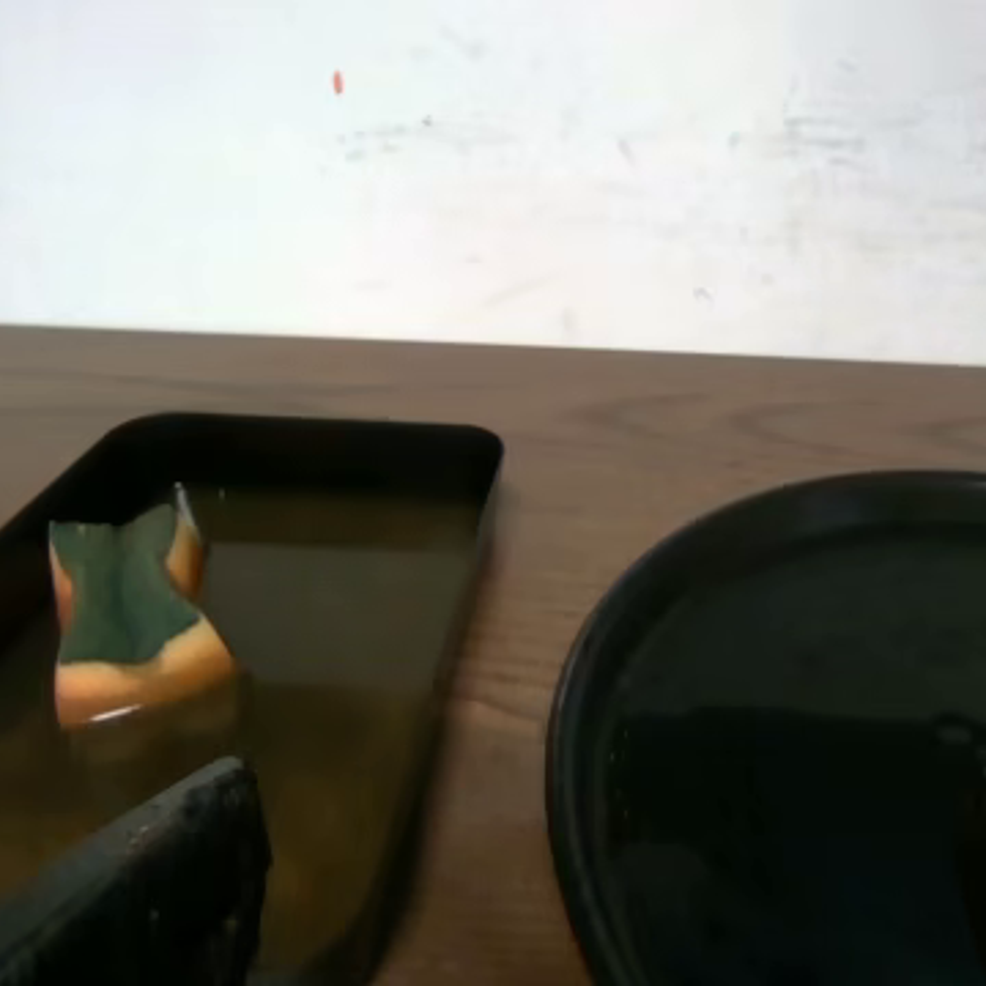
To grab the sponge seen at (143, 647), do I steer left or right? left
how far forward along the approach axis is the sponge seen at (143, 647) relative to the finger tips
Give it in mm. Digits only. 186
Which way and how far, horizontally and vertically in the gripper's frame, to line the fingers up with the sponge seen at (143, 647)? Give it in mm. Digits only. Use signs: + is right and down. (-166, 114)
